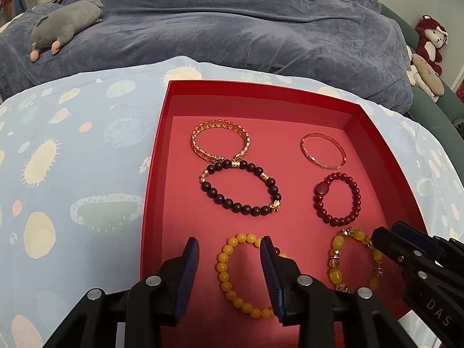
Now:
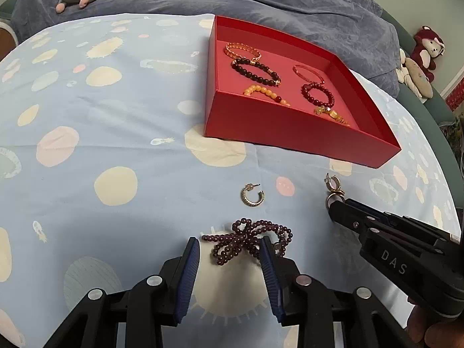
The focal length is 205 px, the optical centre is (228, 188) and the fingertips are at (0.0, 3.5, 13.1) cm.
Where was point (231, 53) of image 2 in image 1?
[199, 150]
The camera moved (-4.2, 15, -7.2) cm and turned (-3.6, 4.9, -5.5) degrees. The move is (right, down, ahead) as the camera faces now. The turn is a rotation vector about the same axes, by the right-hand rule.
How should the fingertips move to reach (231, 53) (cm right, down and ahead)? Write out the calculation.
Match in image 1: (199, 150)
Lens distortion: too large to triangulate
Estimated depth ~ 25.6 cm
Right of the camera ~ 0.4 cm
Down from the camera ~ -19.9 cm
From the fingertips = (right, down, depth) - fingertips = (0.4, -19.9, 25.6) - (0.0, 3.5, 13.1) = (0.4, -23.4, 12.5) cm
If I closed now, would that point be between the fingertips? no
